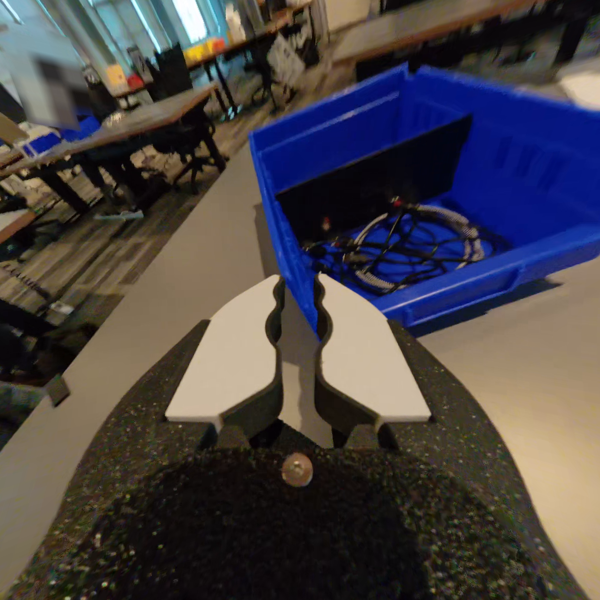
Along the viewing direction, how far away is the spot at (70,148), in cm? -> It's roughly 214.4 centimeters from the lens.
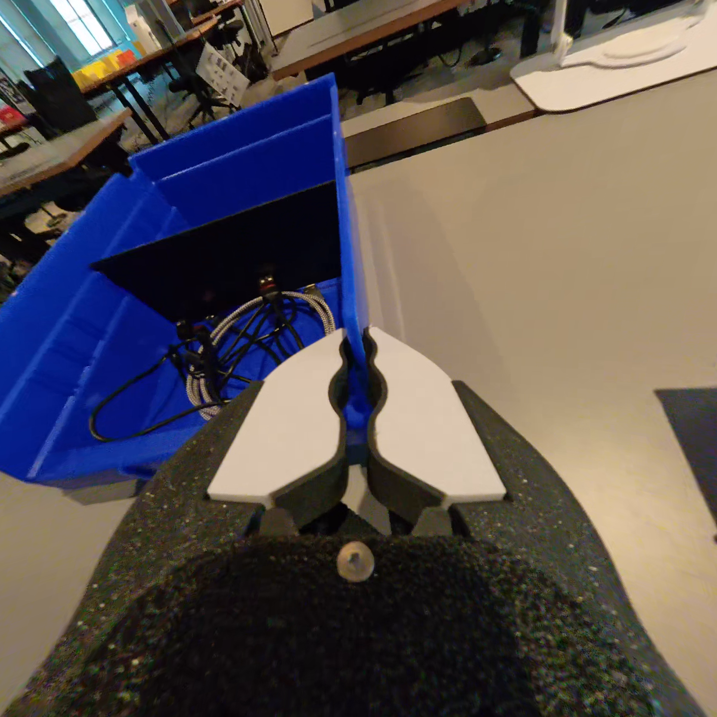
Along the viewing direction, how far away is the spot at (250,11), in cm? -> It's roughly 430.5 centimeters from the lens.
